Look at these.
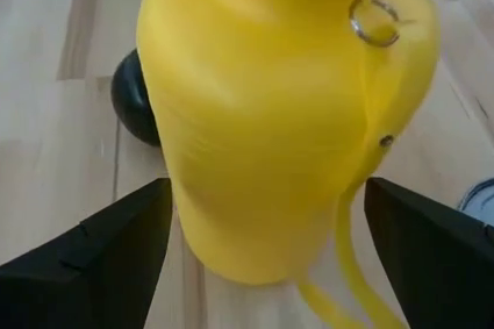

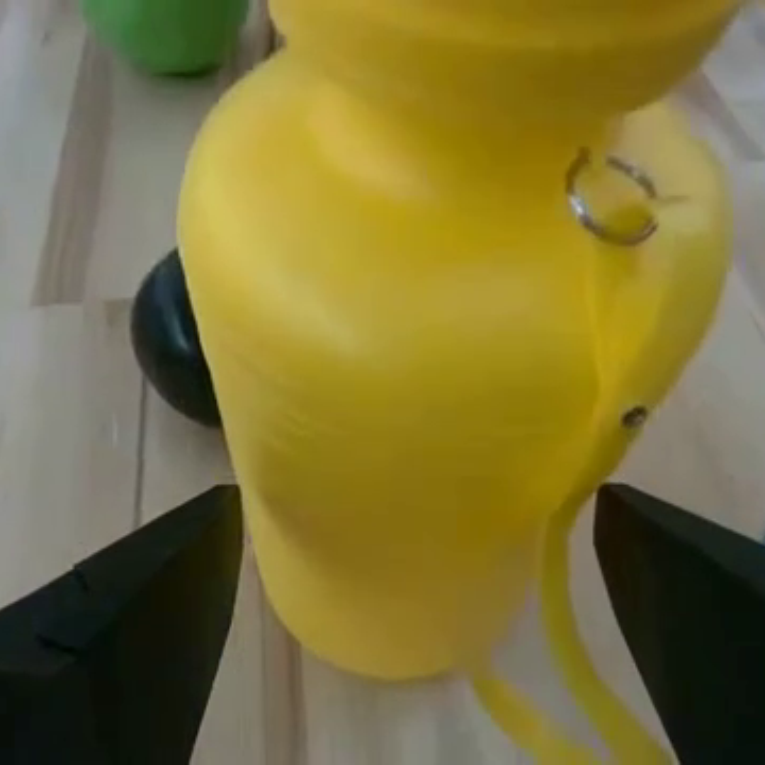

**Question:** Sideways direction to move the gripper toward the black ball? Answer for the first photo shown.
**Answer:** left

